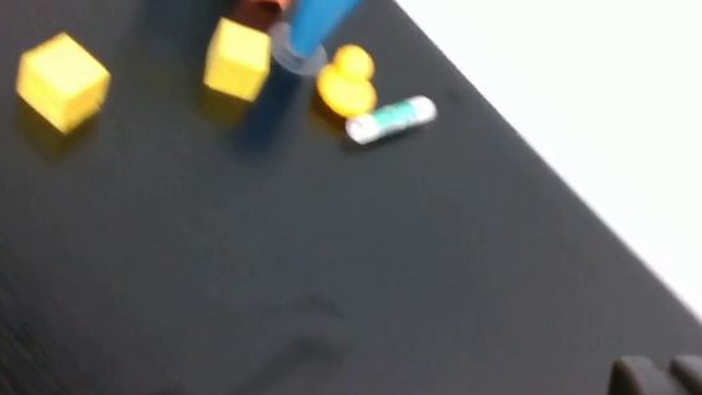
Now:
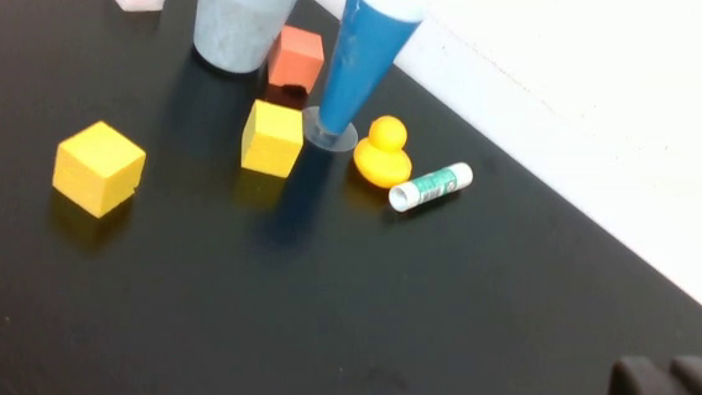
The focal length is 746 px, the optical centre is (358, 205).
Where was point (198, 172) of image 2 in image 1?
[163, 89]
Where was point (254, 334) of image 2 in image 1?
[203, 256]
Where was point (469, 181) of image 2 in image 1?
[431, 117]
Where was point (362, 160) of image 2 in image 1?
[325, 88]
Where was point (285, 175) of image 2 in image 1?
[248, 97]
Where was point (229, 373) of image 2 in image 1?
[176, 292]
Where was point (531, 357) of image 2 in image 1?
[460, 291]
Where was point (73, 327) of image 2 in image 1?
[32, 240]
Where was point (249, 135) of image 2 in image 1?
[213, 57]
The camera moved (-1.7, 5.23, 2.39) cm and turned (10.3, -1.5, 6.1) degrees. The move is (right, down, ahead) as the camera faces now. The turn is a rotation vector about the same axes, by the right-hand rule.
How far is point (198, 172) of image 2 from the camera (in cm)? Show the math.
Same point in image 1: (163, 89)
Lens distortion: small
Corrected for the turn = (163, 89) rotated by (-10.3, 1.5, -6.1) degrees = (181, 244)
Parallax in y = 244 - 172 = 72 px
Pixels from centre = 244 - 205 = 39 px
Depth = (focal length · move down - pixels from centre · move ahead) / parallax = (746 · 5.23 - 39 · 2.39) / 72 = (3901.58 - 93.21) / 72 = 3808.37 / 72 = 52.9 cm
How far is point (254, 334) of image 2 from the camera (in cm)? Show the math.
Same point in image 1: (203, 256)
Lens distortion: small
Corrected for the turn = (203, 256) rotated by (-10.3, 1.5, -6.1) degrees = (233, 409)
Parallax in y = 409 - 334 = 75 px
Pixels from centre = 409 - 205 = 204 px
Depth = (focal length · move down - pixels from centre · move ahead) / parallax = (746 · 5.23 - 204 · 2.39) / 75 = (3901.58 - 487.56) / 75 = 3414.02 / 75 = 45.5 cm
